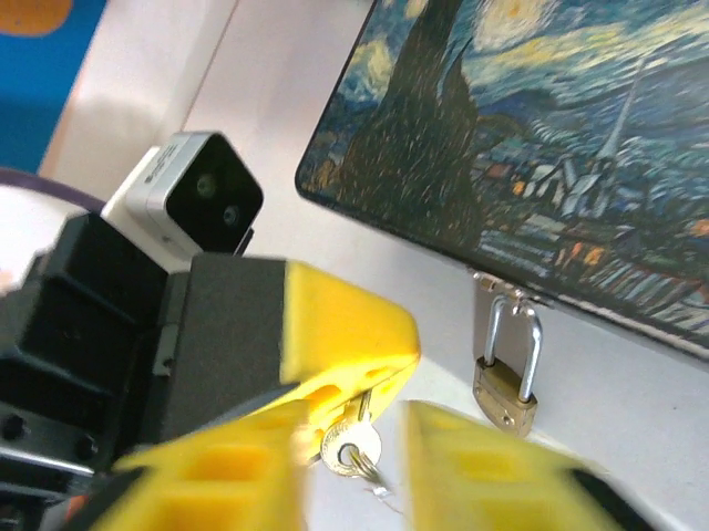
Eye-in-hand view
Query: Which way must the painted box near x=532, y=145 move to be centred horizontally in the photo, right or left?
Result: Left
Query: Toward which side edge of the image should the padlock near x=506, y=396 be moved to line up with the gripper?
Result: Left
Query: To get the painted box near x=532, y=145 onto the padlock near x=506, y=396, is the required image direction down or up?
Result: Down
